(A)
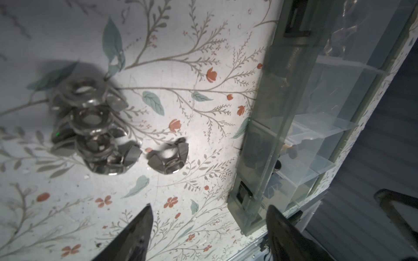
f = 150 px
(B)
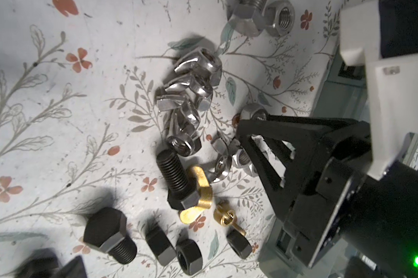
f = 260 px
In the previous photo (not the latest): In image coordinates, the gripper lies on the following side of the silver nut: right.
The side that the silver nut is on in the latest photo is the right.
